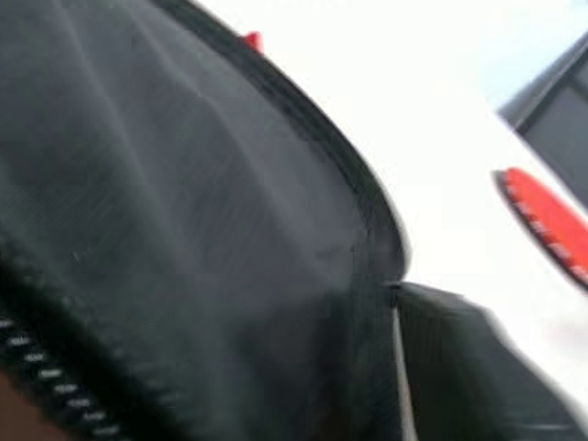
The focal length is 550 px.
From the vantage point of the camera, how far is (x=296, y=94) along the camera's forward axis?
9.73 inches

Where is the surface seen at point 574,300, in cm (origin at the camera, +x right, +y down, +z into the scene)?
(20.6, 6.0, 40.7)

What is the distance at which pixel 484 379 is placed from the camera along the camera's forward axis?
0.231ft

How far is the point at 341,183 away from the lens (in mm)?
229

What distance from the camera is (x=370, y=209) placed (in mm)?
222

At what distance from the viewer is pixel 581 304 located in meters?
0.409

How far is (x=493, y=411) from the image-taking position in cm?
6.7

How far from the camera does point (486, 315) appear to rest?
90 mm

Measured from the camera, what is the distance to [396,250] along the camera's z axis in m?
0.208

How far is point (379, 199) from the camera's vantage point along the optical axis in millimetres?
234
